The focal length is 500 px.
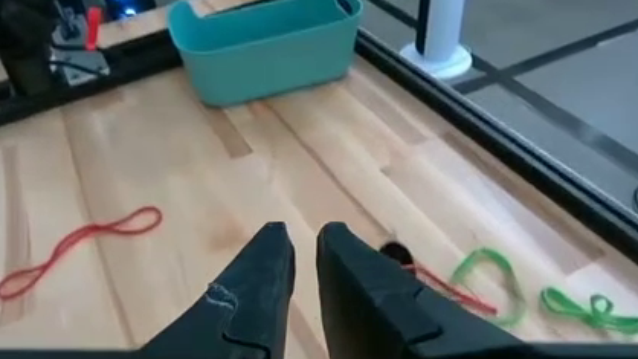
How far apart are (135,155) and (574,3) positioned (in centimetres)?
249.1

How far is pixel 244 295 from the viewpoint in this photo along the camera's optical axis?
7.1 centimetres

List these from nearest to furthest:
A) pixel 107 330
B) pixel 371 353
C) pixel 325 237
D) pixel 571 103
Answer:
1. pixel 371 353
2. pixel 325 237
3. pixel 107 330
4. pixel 571 103

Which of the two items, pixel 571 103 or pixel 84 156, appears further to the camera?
pixel 571 103

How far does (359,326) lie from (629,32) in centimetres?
257.2

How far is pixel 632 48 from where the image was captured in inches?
83.40

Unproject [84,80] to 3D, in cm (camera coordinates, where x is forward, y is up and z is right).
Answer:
(56.2, 11.9, -28.0)

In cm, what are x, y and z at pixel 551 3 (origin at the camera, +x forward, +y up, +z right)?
(243.0, 82.9, 108.7)

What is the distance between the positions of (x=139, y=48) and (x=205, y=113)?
16.8 cm

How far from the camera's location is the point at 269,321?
0.07m

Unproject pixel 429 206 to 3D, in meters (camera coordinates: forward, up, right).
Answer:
(0.429, -0.023, 0.091)

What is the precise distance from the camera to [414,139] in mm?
491

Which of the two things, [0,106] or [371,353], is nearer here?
[371,353]

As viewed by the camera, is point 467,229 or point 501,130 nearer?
point 467,229

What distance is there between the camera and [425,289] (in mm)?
77

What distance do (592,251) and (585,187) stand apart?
0.05 metres

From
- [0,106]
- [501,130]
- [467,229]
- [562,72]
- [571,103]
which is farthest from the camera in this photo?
[562,72]

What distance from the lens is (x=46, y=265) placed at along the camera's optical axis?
393 mm

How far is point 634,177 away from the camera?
1.60m

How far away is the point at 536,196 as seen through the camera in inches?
17.06

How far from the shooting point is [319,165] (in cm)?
47.1

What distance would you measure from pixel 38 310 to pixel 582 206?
1.406ft

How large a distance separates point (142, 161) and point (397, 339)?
461 mm
